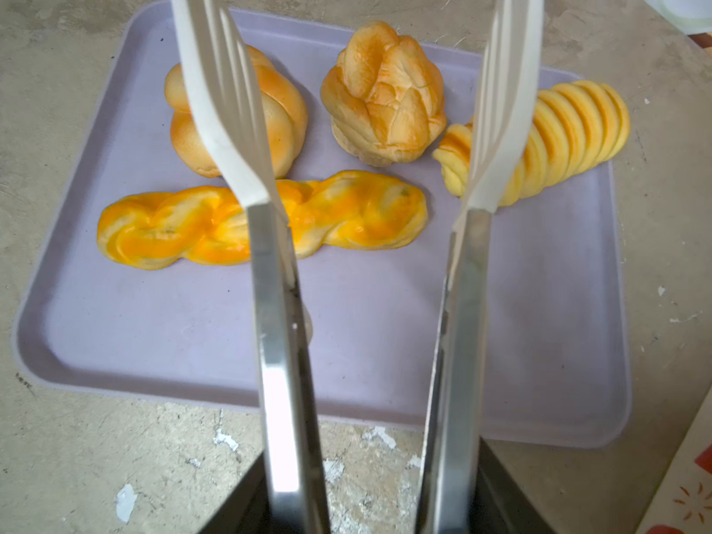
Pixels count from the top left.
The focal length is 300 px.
[request] If a laser pointer held at the knotted bun seen at (289,119) put its dot on the ridged roll seen at (568,129), in which direction across the image was it shining, right or left?
[reply] Right.
[request] Someone named the side of the ridged roll seen at (568,129) that the braid seen at (355,216) is on and got it right. Which side did they name, left or right?
[reply] Left.
